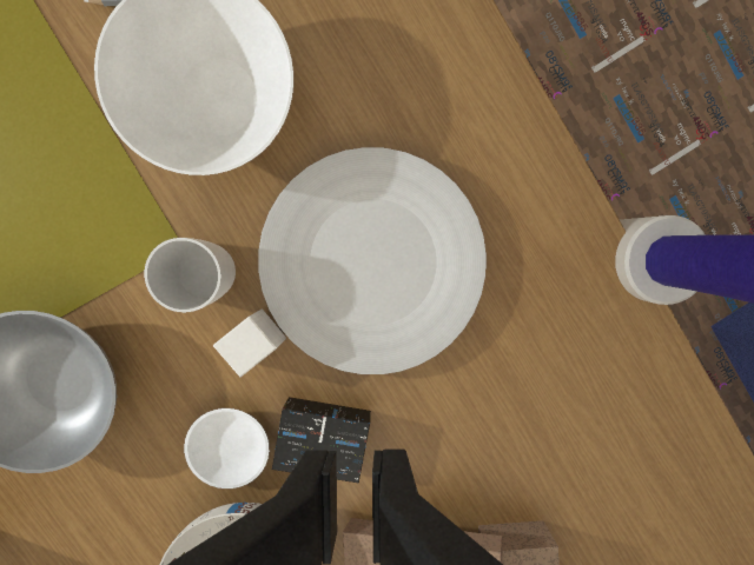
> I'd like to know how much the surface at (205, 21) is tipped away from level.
48 deg.
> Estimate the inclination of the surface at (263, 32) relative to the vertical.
34 deg.
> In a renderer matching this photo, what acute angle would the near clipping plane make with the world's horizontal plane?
5 deg.
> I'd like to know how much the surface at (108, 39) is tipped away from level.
72 deg.
